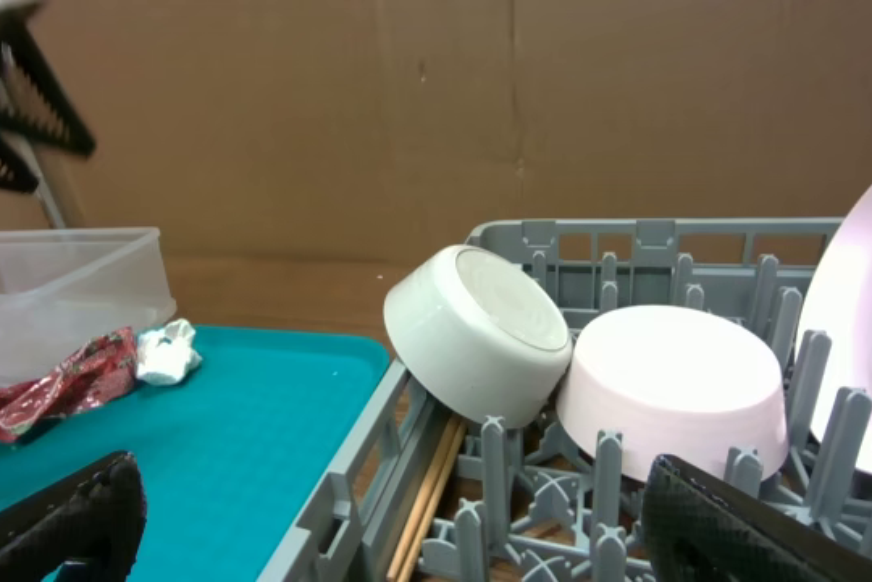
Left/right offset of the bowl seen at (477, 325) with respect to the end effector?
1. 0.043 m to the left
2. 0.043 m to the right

2.

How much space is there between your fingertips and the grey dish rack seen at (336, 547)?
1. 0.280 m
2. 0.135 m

2.

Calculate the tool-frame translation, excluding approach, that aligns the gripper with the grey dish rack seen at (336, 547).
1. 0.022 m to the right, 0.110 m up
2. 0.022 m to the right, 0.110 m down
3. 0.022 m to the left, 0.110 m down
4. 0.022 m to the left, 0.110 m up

3.

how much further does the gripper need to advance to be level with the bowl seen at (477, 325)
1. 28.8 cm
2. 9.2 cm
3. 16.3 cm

3.

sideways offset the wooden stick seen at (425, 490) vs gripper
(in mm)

18 mm to the right

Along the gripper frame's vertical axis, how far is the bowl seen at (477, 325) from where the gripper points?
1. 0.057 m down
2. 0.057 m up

1.

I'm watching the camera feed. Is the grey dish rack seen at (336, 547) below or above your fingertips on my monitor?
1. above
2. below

2.

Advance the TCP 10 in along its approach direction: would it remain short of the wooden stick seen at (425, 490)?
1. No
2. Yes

1.

